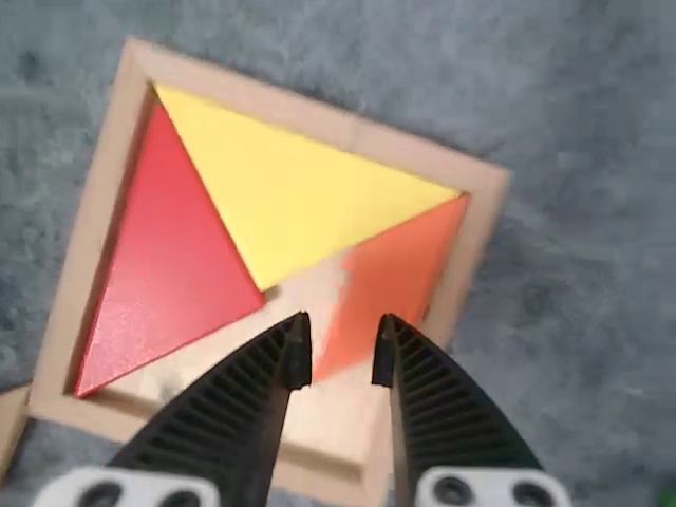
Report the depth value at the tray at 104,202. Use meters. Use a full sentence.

The tray at 104,202 appears at a camera distance of 0.156 meters.

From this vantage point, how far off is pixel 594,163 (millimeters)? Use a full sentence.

Looking through the camera, pixel 594,163 is about 163 millimeters away.

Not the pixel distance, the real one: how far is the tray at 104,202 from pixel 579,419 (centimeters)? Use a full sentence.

The segment joining the tray at 104,202 and pixel 579,419 has a length of 17.9 centimeters.

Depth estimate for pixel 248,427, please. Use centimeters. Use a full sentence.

Pixel 248,427 has a depth from the camera of 9.2 centimeters.

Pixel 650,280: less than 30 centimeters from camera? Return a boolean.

true

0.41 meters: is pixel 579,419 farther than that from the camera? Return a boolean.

false

